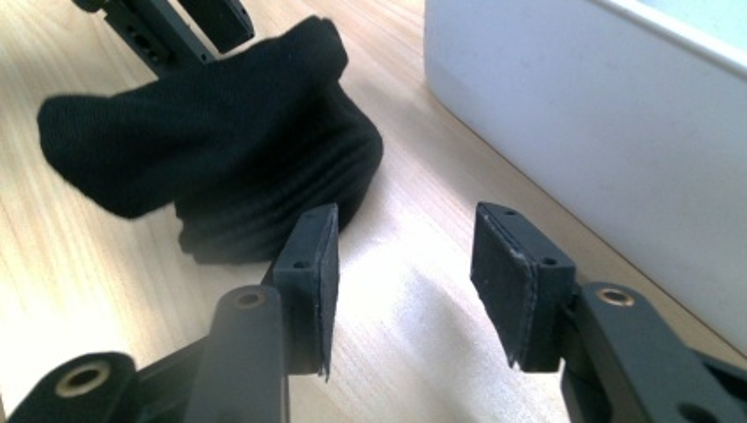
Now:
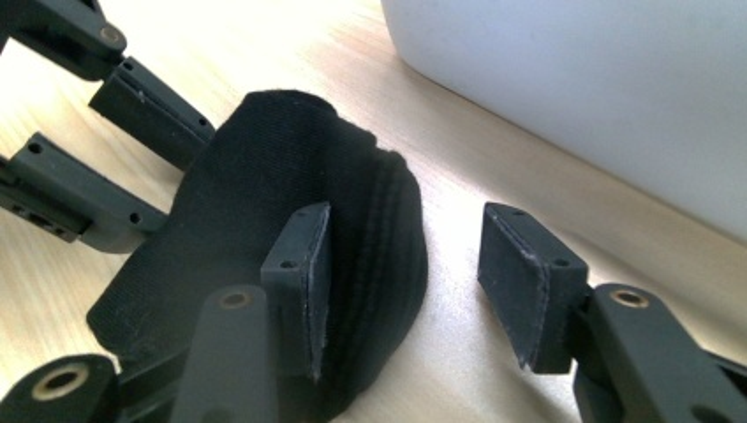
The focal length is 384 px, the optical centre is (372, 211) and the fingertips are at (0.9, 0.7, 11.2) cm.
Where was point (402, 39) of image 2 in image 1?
[435, 73]
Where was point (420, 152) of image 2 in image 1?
[431, 174]
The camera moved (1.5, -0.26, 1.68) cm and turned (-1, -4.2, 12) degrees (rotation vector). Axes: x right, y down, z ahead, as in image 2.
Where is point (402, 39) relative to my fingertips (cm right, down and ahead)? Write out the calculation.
In image 1: (435, 73)
Lens distortion: small
With the camera's turn undone = (435, 73) rotated by (1, 4.2, -12) degrees = (433, 50)
Shift in x = 433 - 402 = 31 px
Pixels from centre = 433 - 372 = 61 px
Depth = (focal length · move right - pixels from centre · move ahead) / shift = (384 · 1.5 - 61 · 1.68) / 31 = (576 - 102.48) / 31 = 473.52 / 31 = 15.3 cm
Right of the camera = (x - centre x) · depth / focal length = (402 - 372) · 15.3 / 384 = 1.2 cm
Down from the camera = (y - centre y) · depth / focal length = (39 - 211) · 15.3 / 384 = -6.9 cm
Offset = (right, down, depth) - fingertips = (1.2, -6.9, 15.3) - (0.9, 0.7, 11.2) = (0.3, -7.6, 4.1) cm
Between the fingers? no
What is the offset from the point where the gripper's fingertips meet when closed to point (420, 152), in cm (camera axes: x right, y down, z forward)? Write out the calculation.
In image 1: (431, 174)
Lens distortion: small
With the camera's turn undone = (431, 174) rotated by (1, 4.2, -12) degrees = (450, 152)
Shift in x = 450 - 420 = 30 px
Pixels from centre = 450 - 372 = 78 px
Depth = (focal length · move right - pixels from centre · move ahead) / shift = (384 · 1.5 - 78 · 1.68) / 30 = (576 - 131.04) / 30 = 444.96 / 30 = 14.8 cm
Right of the camera = (x - centre x) · depth / focal length = (420 - 372) · 14.8 / 384 = 1.9 cm
Down from the camera = (y - centre y) · depth / focal length = (152 - 211) · 14.8 / 384 = -2.3 cm
Offset = (right, down, depth) - fingertips = (1.9, -2.3, 14.8) - (0.9, 0.7, 11.2) = (1.0, -3.0, 3.6) cm
Between the fingers? no
